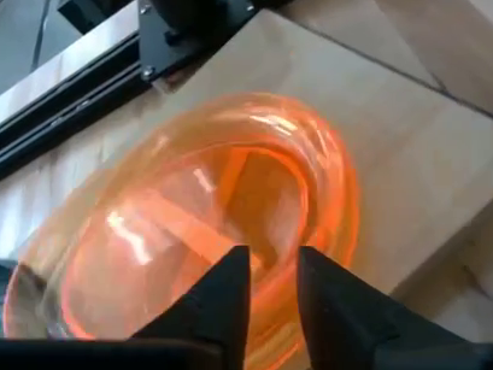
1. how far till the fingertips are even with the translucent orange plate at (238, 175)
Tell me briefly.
Estimated 8.3 centimetres.
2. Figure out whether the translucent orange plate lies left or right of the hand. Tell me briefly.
Left, that's it.
